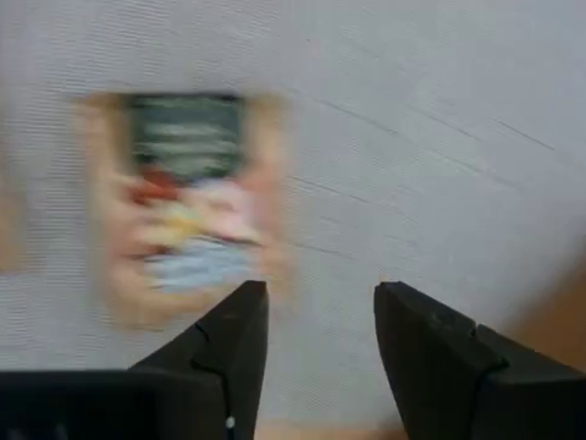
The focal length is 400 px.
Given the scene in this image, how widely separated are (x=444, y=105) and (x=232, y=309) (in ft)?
0.436

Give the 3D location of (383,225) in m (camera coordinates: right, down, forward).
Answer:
(0.037, 0.002, 0.165)

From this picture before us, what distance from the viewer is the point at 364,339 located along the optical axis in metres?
0.170

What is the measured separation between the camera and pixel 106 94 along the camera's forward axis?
116mm

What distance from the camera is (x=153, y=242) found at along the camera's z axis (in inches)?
5.01

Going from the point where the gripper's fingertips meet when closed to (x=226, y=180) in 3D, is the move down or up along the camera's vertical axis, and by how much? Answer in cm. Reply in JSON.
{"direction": "up", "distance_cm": 3.2}

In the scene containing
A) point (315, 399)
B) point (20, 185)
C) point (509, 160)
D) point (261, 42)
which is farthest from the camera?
point (509, 160)

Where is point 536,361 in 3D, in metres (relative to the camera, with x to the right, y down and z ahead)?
(0.038, 0.022, 0.063)

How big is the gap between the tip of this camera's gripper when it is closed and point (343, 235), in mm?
51

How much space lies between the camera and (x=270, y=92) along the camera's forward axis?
13.6 centimetres

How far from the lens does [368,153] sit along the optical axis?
156 mm

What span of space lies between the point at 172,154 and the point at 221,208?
2.4cm

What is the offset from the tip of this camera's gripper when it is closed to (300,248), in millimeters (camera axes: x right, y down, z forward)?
(-5, -8, 42)

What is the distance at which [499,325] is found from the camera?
20.5 centimetres

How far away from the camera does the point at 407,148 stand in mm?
164

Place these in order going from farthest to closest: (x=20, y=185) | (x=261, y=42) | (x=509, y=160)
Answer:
1. (x=509, y=160)
2. (x=261, y=42)
3. (x=20, y=185)

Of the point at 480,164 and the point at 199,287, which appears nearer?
the point at 199,287

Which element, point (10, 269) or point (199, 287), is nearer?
point (10, 269)

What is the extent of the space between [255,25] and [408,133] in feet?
0.241

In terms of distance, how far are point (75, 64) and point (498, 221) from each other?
186mm

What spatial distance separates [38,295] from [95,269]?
0.057ft

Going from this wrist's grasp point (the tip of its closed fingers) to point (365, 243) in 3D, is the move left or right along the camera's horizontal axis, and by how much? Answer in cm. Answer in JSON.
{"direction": "right", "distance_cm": 2.1}

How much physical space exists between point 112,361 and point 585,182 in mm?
242

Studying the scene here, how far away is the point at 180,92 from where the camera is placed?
0.124 meters

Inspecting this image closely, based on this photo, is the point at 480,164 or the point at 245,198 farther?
the point at 480,164

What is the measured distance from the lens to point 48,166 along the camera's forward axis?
11.3 cm

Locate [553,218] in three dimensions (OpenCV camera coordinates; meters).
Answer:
(0.136, -0.001, 0.209)
